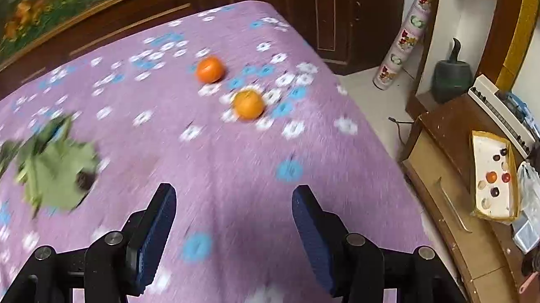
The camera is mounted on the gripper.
### For this image, determine the depth of the small orange at (210, 72). Round it. Tell me briefly.
32 cm.

### The small orange at (210, 72) — how wide is it in reality? Round it. Answer in a sentence.
I'd estimate 4 cm.

